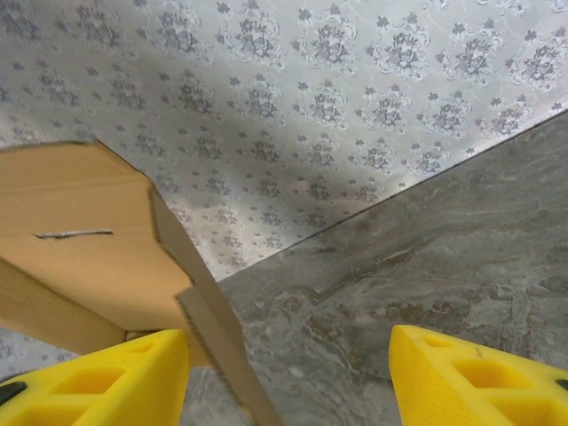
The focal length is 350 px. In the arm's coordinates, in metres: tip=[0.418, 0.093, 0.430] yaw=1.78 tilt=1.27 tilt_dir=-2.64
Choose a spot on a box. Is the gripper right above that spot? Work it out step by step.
Box: pixel (79, 240)
Where the gripper would land: below the picture
Error right in the picture ≈ -0.197 m
Error up in the picture ≈ 0.126 m
Picture right, in the arm's axes = (cos(yaw), sin(yaw)) = (cos(1.78), sin(1.78)) = (-0.208, 0.978)
Picture up, in the arm's axes = (-sin(yaw), cos(yaw)) = (-0.978, -0.208)
Move = error right * picture right + error up * picture up = -0.197 * (-0.208, 0.978) + 0.126 * (-0.978, -0.208) = (-0.082, -0.219) m
Target = tip + move = (0.418, 0.093) + (-0.082, -0.219) = (0.336, -0.126) m
Distance to move = sqrt((-0.082)^2 + (-0.219)^2) = 0.234 m
Lined up (within 0.02 m)? 0.234 >= 0.02, so no
